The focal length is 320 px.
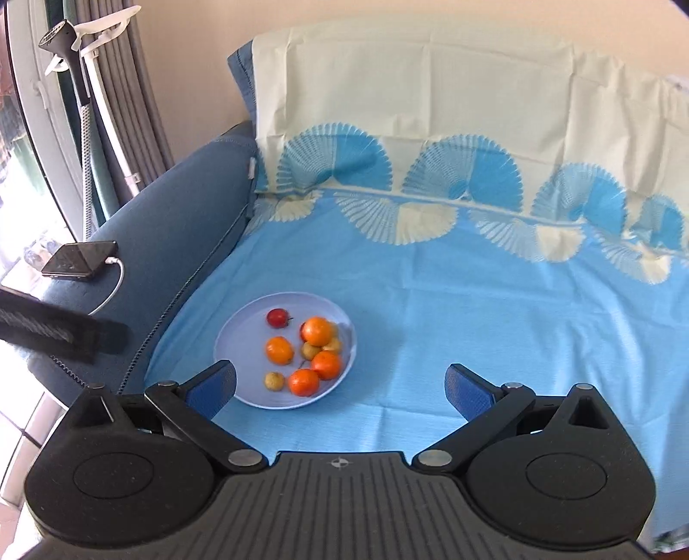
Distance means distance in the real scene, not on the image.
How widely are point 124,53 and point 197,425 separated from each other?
1.111 m

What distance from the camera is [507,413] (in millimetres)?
72

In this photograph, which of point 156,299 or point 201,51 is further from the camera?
point 201,51

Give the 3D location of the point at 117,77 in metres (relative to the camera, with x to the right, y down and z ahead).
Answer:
(-0.659, -0.623, 0.618)

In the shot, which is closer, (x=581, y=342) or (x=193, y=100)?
(x=581, y=342)

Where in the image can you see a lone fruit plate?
(241, 327)

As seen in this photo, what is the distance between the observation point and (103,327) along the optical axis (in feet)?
1.104

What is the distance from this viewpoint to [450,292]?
1.618ft

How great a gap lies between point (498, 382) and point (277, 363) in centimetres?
29.1

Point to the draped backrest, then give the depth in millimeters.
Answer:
(431,99), 547 millimeters

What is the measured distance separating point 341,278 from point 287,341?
0.162m

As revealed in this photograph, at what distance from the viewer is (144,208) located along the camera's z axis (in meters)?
0.469

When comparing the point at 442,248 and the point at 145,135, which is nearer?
the point at 442,248

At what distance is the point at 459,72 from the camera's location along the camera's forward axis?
1.644ft

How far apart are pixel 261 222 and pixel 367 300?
12.64 inches

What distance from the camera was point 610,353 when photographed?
36.4cm

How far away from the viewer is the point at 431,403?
14.39 inches

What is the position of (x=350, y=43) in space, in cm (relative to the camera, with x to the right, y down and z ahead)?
(1.9, -49.8, 51.7)

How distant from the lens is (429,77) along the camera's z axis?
1.713 ft
